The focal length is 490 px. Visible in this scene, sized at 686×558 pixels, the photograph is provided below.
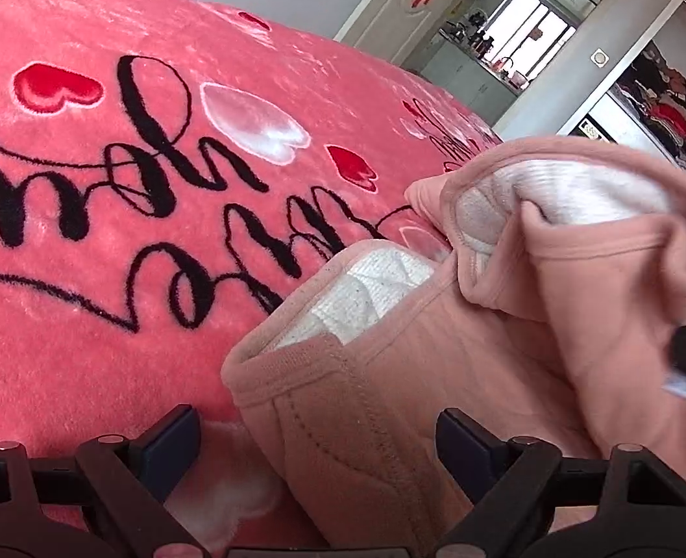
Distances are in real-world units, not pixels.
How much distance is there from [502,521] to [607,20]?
8.840 feet

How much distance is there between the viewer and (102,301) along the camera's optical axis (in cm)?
12.6

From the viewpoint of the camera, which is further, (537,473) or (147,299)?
(147,299)

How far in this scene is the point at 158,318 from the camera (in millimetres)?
135

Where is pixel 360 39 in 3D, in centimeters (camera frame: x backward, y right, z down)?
(-221.8, 9.5, -119.7)

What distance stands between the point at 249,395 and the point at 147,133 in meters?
0.14

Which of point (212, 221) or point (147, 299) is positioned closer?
point (147, 299)

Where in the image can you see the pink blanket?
(25,291)

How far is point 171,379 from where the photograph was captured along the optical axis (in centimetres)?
12.4

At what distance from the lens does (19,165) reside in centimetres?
13.6

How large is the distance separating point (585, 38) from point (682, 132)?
2.244 feet

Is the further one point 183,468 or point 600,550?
point 183,468

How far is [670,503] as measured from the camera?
0.219 ft

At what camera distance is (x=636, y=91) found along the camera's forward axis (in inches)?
73.08

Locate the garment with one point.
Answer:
[363,408]

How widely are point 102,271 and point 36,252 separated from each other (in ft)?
0.07

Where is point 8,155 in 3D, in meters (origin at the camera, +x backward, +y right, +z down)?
(-0.135, -0.115, -0.044)

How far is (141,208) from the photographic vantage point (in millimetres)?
163

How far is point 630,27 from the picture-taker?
5.836 feet
